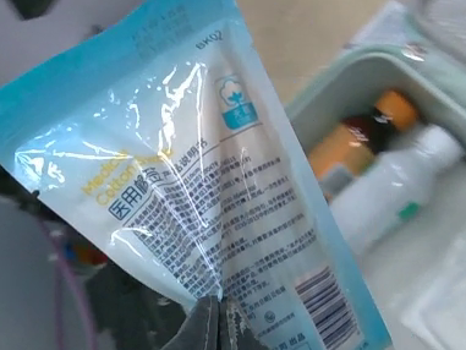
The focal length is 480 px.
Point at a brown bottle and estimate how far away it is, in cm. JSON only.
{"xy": [346, 153], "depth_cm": 34.8}
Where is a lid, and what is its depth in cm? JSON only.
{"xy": [393, 104], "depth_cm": 34.4}
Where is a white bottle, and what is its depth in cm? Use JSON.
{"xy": [384, 197], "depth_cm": 32.5}
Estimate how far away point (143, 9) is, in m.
0.14
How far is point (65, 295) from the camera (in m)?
0.56
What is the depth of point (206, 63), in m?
0.15
